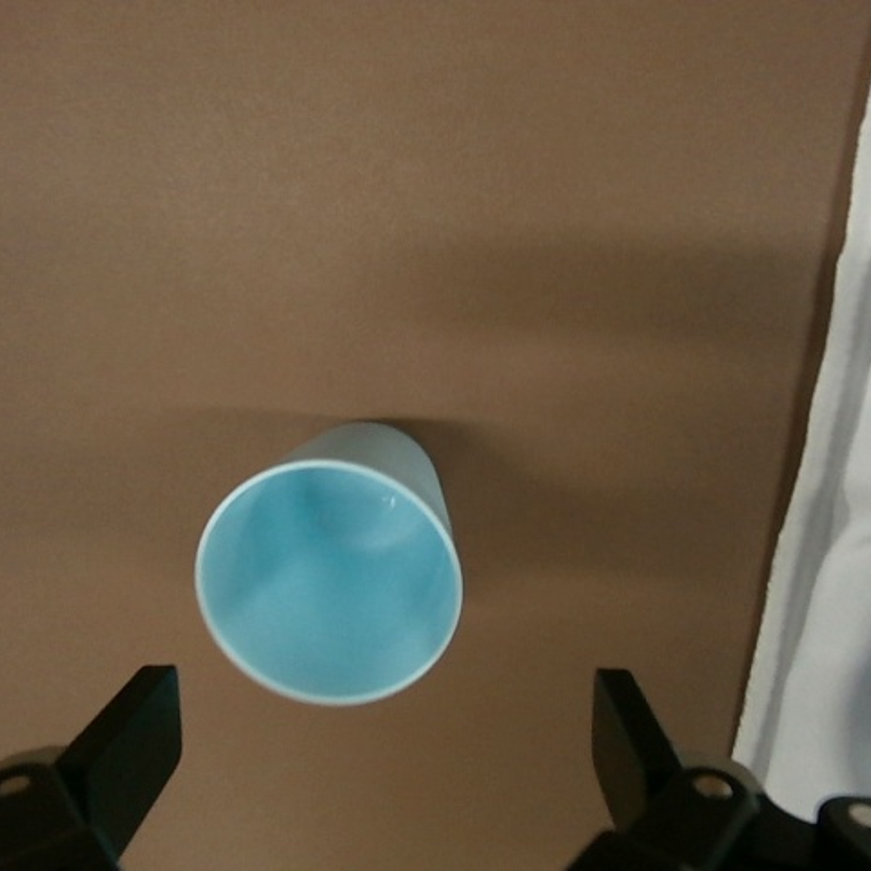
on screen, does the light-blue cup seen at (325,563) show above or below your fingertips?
In the picture, the light-blue cup seen at (325,563) is above the fingertips.
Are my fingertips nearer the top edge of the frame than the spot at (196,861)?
Yes.
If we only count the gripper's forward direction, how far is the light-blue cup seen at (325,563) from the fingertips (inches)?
The light-blue cup seen at (325,563) is 4.4 in ahead.
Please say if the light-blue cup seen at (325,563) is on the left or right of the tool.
I'd say left.
